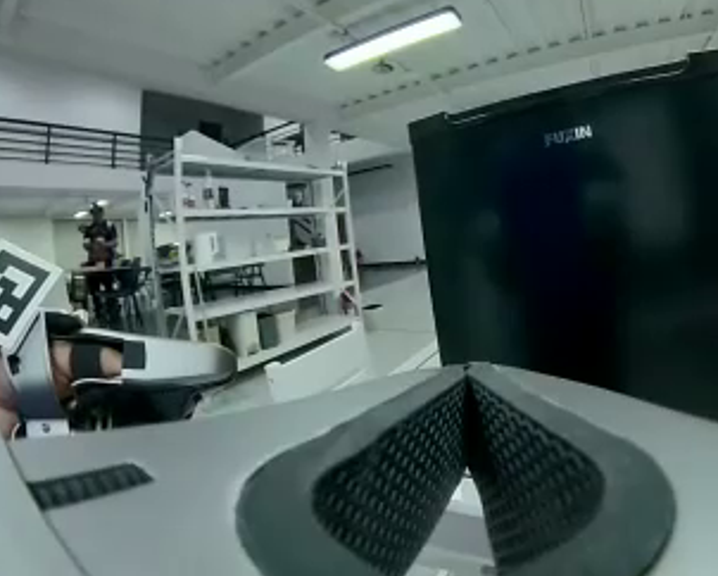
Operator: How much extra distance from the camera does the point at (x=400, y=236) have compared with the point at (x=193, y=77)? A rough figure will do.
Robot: 5 feet
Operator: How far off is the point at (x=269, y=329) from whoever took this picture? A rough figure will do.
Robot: 11 feet
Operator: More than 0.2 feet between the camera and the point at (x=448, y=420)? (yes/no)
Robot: yes
